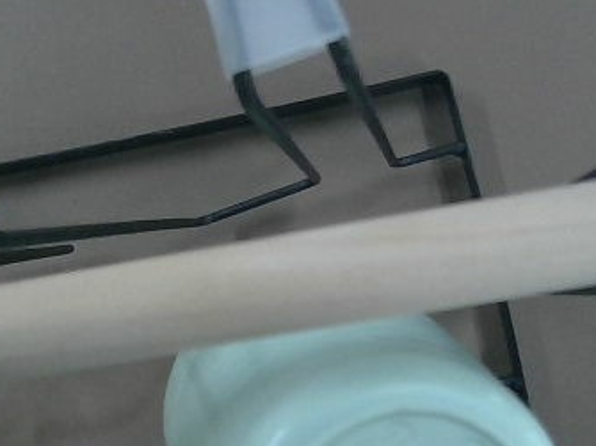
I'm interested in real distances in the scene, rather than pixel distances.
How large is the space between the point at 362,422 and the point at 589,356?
0.18 metres

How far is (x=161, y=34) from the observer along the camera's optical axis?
0.30 m

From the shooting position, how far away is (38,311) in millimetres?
114

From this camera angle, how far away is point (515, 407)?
0.12 m

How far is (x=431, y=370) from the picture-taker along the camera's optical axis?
12.1 centimetres

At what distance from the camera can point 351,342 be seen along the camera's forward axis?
0.13 metres

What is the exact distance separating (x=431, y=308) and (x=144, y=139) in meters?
0.20

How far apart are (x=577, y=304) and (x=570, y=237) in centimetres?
18.2

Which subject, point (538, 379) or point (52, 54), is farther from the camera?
point (52, 54)

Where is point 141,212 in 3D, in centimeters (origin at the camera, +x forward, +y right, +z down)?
(29.5, -5.6, -0.4)

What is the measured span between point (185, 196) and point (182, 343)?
0.18m

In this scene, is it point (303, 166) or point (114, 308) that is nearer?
point (114, 308)

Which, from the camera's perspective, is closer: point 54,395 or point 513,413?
point 513,413

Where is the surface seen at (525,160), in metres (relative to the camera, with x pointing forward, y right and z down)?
(0.285, 0.078, -0.021)

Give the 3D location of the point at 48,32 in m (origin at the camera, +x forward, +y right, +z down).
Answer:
(0.302, -0.090, -0.069)

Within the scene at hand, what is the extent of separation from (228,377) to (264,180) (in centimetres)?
15.8

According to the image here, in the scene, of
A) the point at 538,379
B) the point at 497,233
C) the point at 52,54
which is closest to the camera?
the point at 497,233

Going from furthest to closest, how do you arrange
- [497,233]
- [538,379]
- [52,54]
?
[52,54] > [538,379] > [497,233]

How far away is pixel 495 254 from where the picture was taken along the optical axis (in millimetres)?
109

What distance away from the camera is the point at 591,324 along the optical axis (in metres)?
0.28

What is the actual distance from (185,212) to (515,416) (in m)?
0.19

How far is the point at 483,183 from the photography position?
28.5 centimetres

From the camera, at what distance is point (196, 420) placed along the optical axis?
148 millimetres
